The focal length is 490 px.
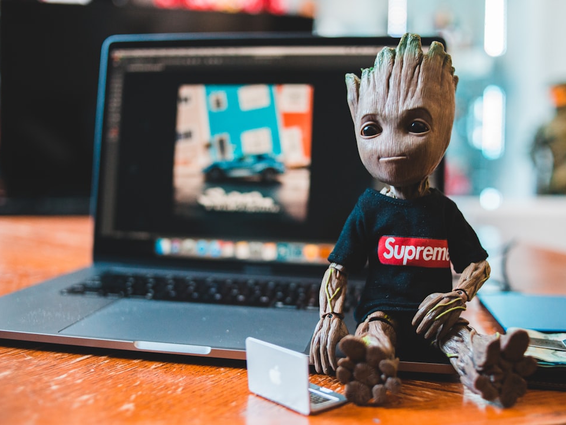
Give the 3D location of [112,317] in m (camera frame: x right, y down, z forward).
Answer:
(-0.18, 0.11, 0.51)

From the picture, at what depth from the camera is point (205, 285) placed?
649mm

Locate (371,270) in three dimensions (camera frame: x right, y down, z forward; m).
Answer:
(0.08, 0.05, 0.43)

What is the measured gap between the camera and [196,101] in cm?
79

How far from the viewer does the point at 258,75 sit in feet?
2.56

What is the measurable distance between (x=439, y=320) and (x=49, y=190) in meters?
1.31

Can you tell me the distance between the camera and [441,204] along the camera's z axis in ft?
1.38

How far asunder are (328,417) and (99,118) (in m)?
0.64

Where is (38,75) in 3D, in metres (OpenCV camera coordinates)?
(-0.66, -0.37, 1.33)

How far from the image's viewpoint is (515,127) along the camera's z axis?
2.73 meters

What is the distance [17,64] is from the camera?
4.33ft

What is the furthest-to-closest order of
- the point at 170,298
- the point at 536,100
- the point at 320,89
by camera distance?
the point at 536,100 > the point at 320,89 > the point at 170,298

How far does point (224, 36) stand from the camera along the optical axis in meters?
0.78

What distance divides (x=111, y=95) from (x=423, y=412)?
68 centimetres

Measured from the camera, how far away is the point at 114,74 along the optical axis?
0.80 metres

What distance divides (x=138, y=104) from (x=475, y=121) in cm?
236

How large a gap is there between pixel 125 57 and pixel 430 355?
66 centimetres

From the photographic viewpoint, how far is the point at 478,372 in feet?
1.12

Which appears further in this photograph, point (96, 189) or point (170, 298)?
point (96, 189)

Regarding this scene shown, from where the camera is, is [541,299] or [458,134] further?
[458,134]

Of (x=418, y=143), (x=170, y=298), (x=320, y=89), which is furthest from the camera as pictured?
(x=320, y=89)

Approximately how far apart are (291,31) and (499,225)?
1280mm

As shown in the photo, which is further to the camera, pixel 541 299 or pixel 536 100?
pixel 536 100
